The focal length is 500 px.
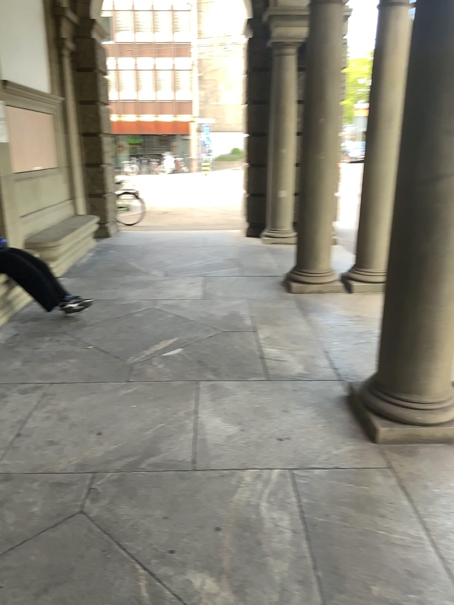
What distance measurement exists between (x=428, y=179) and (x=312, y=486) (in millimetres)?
1601

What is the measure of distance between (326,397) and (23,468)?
1844 mm

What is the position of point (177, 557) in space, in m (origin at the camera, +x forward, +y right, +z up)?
(1.99, -0.19, -1.03)

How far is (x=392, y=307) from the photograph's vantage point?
8.94 feet

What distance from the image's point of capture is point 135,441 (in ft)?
9.10

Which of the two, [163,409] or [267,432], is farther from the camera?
[163,409]

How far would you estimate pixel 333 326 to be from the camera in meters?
4.60

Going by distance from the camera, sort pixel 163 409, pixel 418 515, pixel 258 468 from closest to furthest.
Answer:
pixel 418 515, pixel 258 468, pixel 163 409

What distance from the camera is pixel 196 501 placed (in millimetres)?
2305

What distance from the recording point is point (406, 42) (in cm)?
240

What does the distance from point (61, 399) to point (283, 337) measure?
1.89 metres

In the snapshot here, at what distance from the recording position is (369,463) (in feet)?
8.53

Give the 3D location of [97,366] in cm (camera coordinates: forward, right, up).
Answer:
(372, -95, -52)

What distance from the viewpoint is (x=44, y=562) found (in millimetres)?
1961

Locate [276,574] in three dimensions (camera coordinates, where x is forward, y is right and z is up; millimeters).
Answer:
(1921, 193, -1060)

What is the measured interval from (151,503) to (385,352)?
4.85ft

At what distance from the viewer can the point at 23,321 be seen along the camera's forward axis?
4637mm

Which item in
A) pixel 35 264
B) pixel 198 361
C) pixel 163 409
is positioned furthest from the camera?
pixel 35 264

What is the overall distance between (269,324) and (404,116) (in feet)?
8.09

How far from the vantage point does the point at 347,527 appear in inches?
85.0

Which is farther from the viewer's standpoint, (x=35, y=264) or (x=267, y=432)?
(x=35, y=264)

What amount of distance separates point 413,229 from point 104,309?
3213 mm

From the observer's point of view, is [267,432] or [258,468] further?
[267,432]
